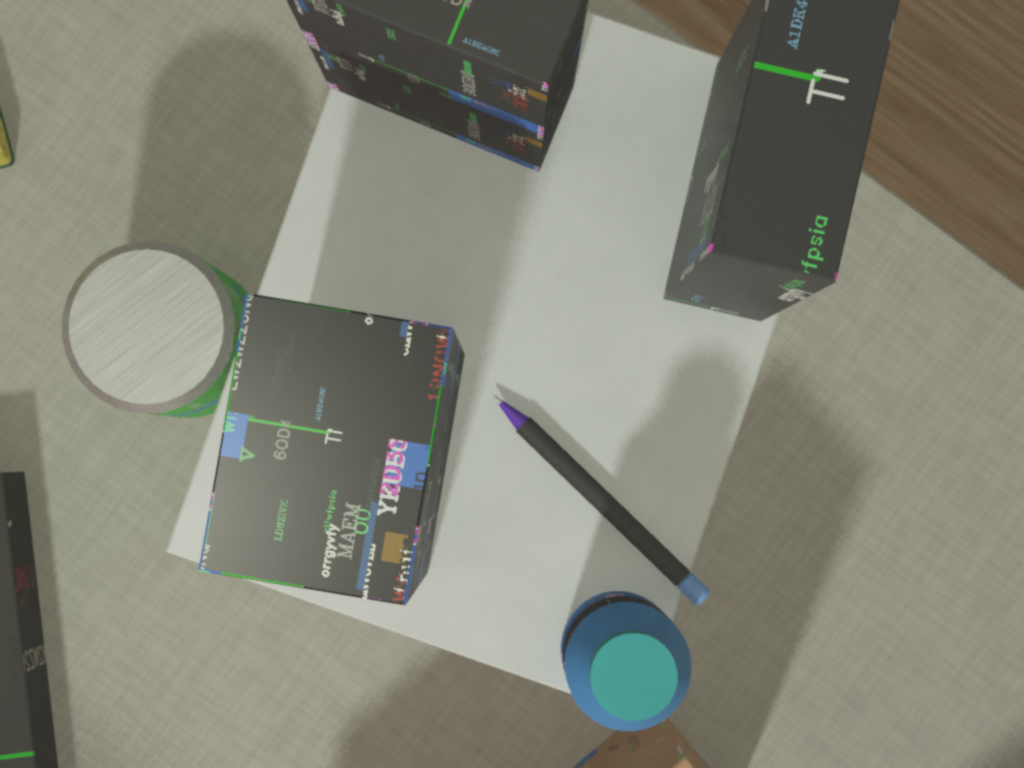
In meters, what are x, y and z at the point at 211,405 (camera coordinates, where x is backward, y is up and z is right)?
(-0.866, -0.010, -0.138)

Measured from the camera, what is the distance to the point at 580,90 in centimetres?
75.3

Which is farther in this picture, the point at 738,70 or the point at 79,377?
the point at 79,377

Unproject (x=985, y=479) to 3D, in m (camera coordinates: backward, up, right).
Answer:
(-0.914, -0.046, 0.229)

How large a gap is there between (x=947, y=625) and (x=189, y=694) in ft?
1.202

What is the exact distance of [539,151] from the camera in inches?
27.59

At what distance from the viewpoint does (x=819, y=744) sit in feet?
2.983

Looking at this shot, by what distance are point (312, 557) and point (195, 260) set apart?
261 millimetres

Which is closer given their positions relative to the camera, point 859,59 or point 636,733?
point 859,59

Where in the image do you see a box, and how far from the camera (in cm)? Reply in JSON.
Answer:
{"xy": [780, 155], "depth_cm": 57.7}

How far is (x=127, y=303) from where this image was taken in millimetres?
806

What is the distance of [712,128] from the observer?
0.689 meters

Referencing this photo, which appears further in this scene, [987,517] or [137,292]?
[987,517]

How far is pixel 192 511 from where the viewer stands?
747 millimetres

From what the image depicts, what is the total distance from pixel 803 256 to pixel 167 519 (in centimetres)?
43.5

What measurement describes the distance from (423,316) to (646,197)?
0.100 meters

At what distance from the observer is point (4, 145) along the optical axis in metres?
0.904

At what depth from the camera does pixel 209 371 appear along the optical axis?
80.6cm
